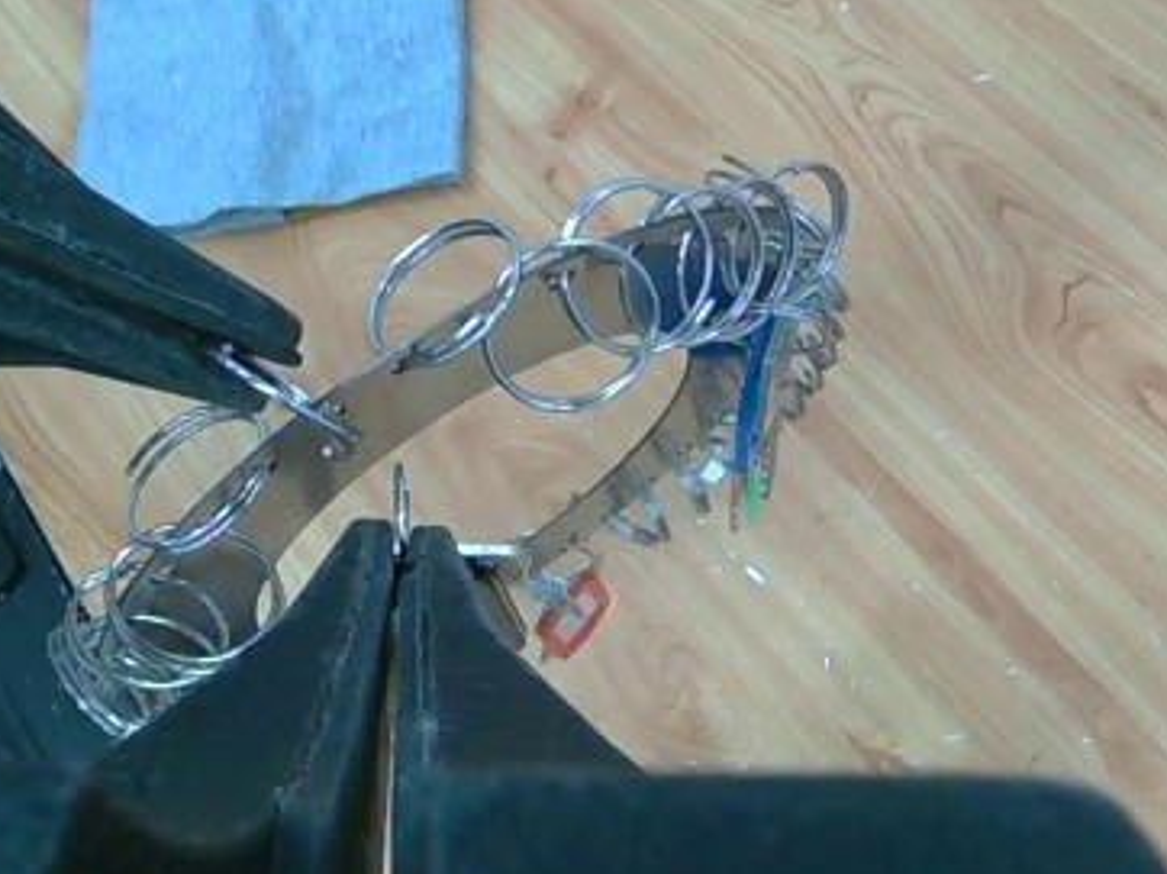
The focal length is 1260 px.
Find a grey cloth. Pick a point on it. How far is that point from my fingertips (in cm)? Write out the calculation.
Where the fingertips would meet: at (400, 557), depth ≈ 14.9 cm
Grey cloth: at (275, 69), depth ≈ 54.9 cm
Ahead = object depth − fingertip depth = 54.9 − 14.9 = 40.0 cm
Right of the fingertips ≈ -7.2 cm
Down from the fingertips ≈ -16.1 cm
Distance = √(ahead² + right² + down²) = √(40.0² + (-7.2)² + (-16.1)²) = 43.7 cm
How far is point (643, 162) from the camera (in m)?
0.52
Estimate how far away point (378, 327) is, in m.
0.50
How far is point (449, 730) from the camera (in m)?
0.09
